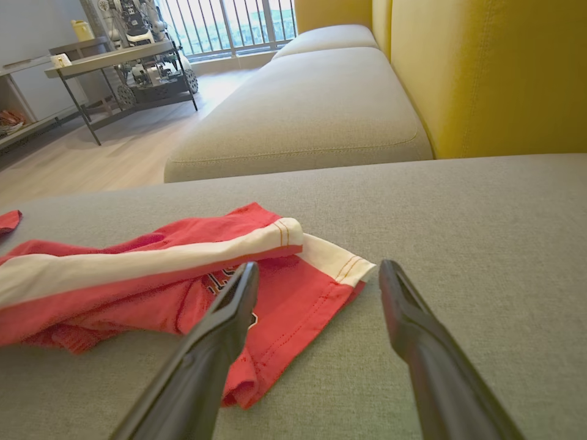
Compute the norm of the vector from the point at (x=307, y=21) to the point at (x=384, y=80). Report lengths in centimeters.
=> approximately 204.1 cm
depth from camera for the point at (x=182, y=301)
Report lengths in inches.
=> approximately 7.8 in
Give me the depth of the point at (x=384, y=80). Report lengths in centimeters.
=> approximately 85.5 cm
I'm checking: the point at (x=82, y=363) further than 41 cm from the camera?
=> no
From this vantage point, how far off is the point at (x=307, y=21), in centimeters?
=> approximately 250.7 cm
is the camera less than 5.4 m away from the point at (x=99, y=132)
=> yes
